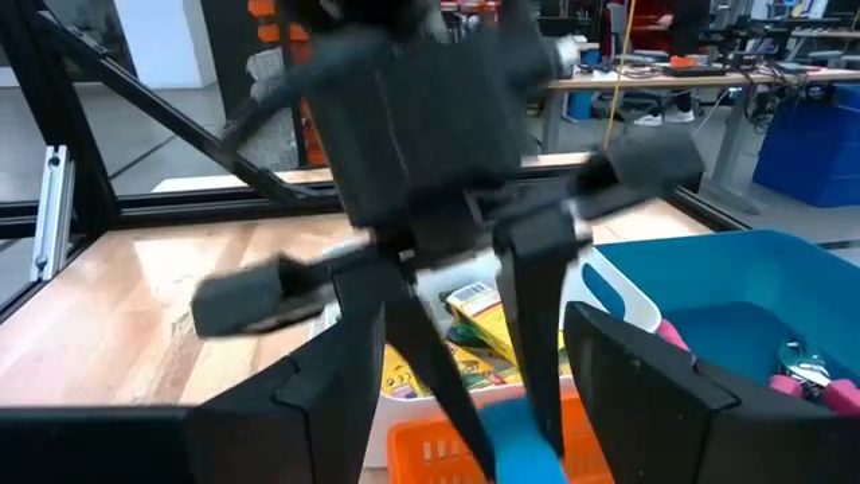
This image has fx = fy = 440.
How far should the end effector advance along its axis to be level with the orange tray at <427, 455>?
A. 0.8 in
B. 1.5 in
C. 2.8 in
C
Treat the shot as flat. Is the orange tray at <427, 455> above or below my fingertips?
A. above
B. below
B
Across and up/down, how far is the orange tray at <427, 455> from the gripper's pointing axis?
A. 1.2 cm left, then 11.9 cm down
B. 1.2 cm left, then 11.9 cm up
A
